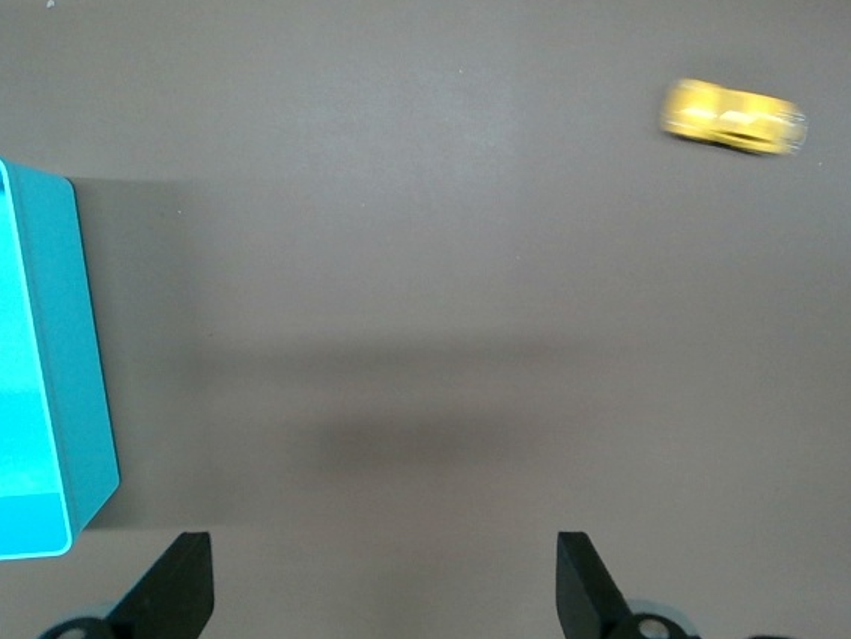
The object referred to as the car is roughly 5 inches long.
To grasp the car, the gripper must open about 2 inches.
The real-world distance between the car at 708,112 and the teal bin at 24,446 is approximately 28 inches.
